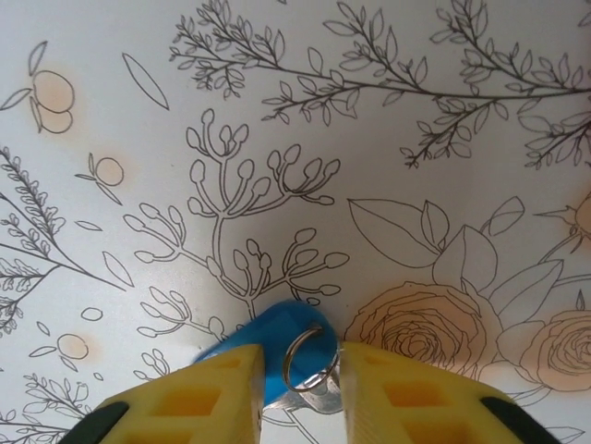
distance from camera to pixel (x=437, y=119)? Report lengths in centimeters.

Close to 7.7 centimeters.

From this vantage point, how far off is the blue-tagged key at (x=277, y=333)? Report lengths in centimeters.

Its depth is about 9.3 centimeters.

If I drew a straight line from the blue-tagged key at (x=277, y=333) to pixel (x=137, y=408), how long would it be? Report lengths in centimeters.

Roughly 3.9 centimeters.

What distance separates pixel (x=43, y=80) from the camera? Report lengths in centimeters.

The depth is 7.9 centimeters.

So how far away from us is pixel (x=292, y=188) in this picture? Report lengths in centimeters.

It's about 8.4 centimeters away.

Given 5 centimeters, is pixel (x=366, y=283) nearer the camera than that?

No

